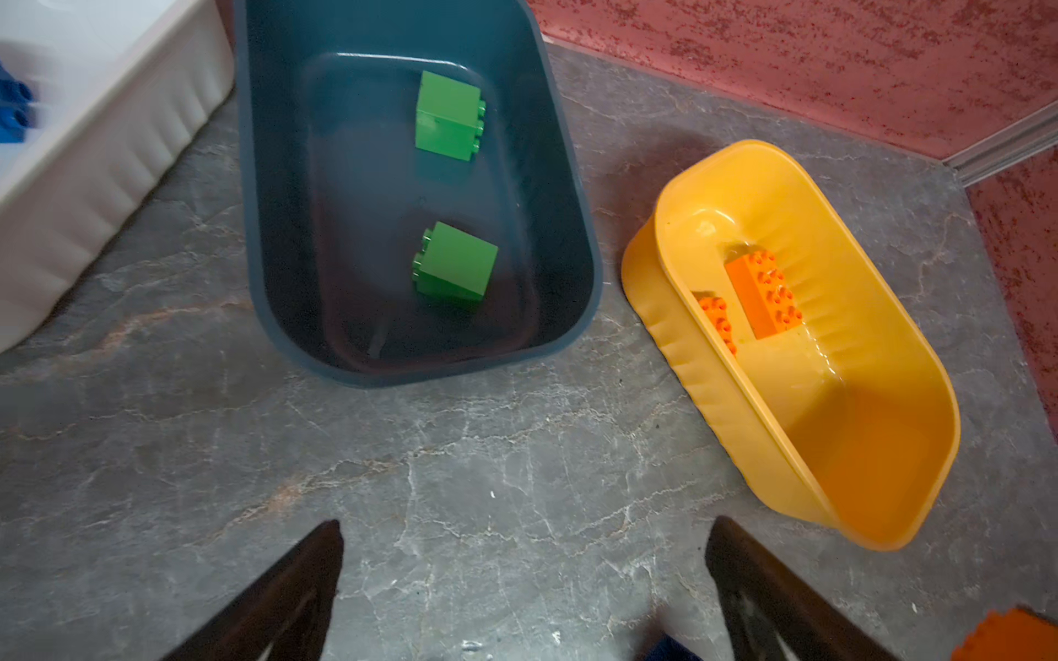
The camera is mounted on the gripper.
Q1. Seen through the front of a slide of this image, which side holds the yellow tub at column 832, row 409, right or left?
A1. right

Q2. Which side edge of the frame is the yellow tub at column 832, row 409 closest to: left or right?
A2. right

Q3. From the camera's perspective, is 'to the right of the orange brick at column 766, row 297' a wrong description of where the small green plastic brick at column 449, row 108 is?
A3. yes

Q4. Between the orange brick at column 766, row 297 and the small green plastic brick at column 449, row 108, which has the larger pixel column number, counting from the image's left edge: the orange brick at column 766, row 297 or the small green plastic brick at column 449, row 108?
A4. the orange brick

